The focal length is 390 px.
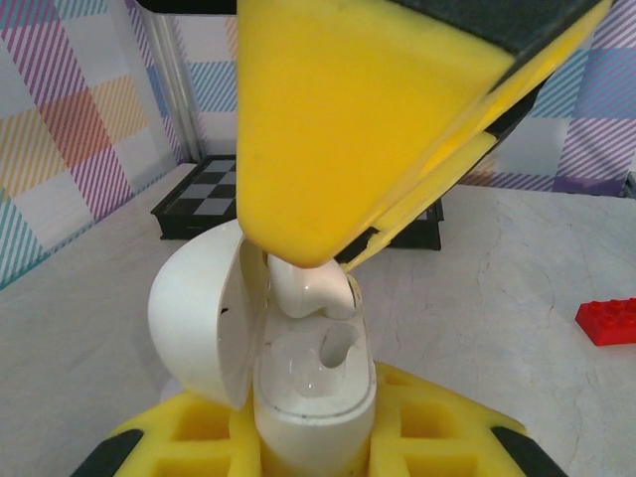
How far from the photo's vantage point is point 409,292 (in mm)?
393

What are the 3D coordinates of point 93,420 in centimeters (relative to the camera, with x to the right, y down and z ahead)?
(-17.4, 14.4, 30.8)

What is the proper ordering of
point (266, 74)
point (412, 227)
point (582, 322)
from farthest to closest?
point (412, 227), point (582, 322), point (266, 74)

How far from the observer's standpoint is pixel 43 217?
1.724 feet

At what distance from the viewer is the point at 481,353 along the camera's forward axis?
12.83 inches

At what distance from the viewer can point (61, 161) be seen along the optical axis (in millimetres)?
541

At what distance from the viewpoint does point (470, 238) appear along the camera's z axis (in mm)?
457

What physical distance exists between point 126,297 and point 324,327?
0.42 meters

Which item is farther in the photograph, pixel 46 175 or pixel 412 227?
pixel 46 175

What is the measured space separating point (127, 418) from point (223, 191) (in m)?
0.30

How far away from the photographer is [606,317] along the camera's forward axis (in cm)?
31.7

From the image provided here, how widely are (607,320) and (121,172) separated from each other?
668 millimetres

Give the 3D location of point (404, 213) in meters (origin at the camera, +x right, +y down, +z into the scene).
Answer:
(0.021, -0.006, 0.090)

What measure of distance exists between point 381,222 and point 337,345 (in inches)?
1.08

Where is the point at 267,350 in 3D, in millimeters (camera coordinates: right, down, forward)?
(-7, 19, 65)

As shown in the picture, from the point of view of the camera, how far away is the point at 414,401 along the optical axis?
2.65 inches

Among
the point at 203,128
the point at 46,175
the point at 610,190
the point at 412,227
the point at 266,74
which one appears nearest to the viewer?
the point at 266,74

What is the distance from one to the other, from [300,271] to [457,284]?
1.179 ft

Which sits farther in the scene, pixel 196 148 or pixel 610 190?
pixel 196 148

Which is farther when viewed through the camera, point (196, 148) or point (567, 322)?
point (196, 148)

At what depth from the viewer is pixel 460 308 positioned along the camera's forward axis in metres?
0.37

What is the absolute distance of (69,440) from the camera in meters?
0.29

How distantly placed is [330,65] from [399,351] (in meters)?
0.32
